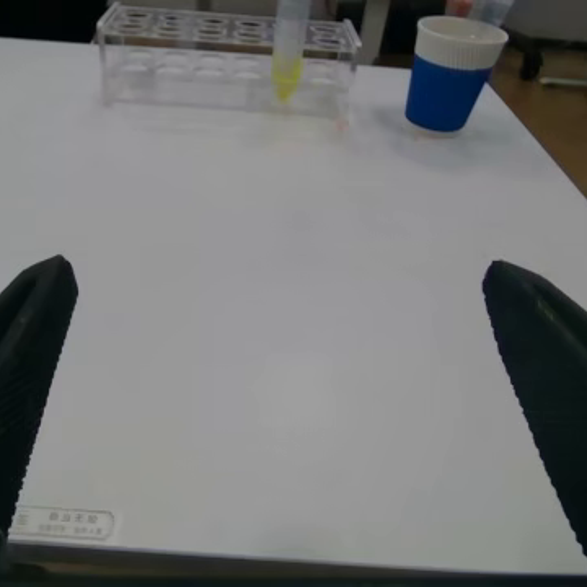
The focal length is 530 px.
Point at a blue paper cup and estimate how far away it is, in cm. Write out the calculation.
Location: (460, 43)
Edges: (413, 69), (484, 81)
Apparent size = √((484 − 413)² + (81 − 69)²) = 72 px
True size ≈ 6.2 cm
Distance = focal length × true size / apparent size = 530 × 6.2 / 72 = 45.6 cm
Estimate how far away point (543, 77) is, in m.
2.779
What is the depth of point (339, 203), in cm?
41.0
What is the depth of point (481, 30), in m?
0.471
